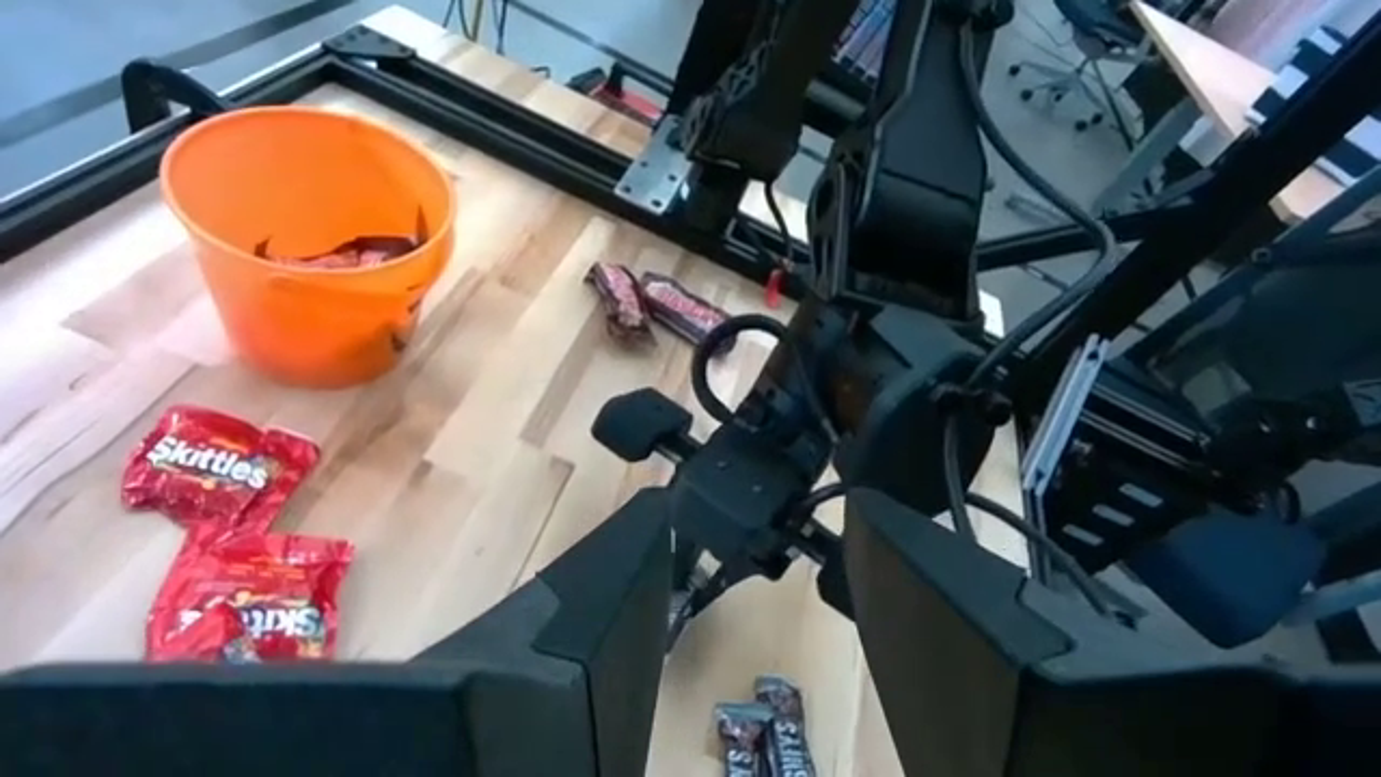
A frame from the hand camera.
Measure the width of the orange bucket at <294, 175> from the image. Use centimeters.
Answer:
About 14.6cm across.
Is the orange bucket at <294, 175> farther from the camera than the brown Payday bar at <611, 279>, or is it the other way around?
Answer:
The more distant is the brown Payday bar.
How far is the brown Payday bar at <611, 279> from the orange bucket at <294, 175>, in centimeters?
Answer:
~23.1cm
